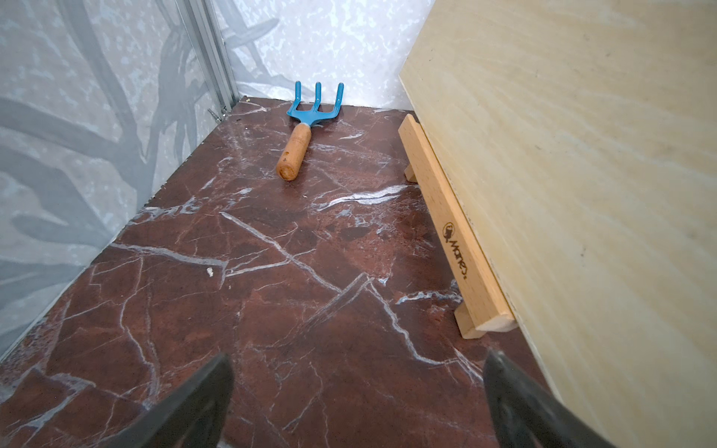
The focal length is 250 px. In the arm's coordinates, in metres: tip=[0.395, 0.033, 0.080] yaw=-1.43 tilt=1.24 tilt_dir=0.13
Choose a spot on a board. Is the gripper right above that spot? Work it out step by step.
Board: pixel (564, 95)
Spot straight below the gripper: (355, 405)
Offset right in the picture ≈ 0.106 m
Offset up in the picture ≈ 0.103 m
Picture right, in the arm's axes = (cos(yaw), sin(yaw)) = (cos(-1.43), sin(-1.43)) = (0.140, -0.990)
Picture up, in the arm's axes = (-sin(yaw), cos(yaw)) = (0.990, 0.140)
Move = offset right × picture right + offset up × picture up = 0.106 × (0.140, -0.990) + 0.103 × (0.990, 0.140) = (0.117, -0.091) m
New position = tip + move = (0.395, 0.033) + (0.117, -0.091) = (0.512, -0.058) m
Length of the move = √(0.117² + (-0.091)²) = 0.148 m
Lined up (within 0.02 m)? 0.148 ≥ 0.02, so no
